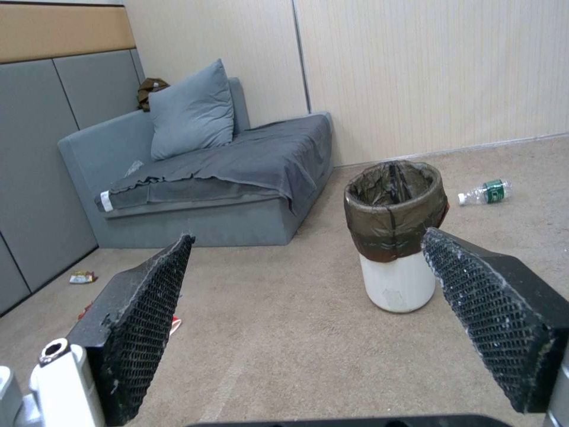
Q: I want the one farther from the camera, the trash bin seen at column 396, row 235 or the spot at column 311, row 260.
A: The spot at column 311, row 260.
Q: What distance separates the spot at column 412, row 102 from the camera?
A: 1.62m.
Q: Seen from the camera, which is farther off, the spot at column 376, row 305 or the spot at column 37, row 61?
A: The spot at column 37, row 61.
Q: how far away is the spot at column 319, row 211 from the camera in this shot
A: 1.47m.
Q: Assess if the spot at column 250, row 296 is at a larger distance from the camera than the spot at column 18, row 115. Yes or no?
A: No.
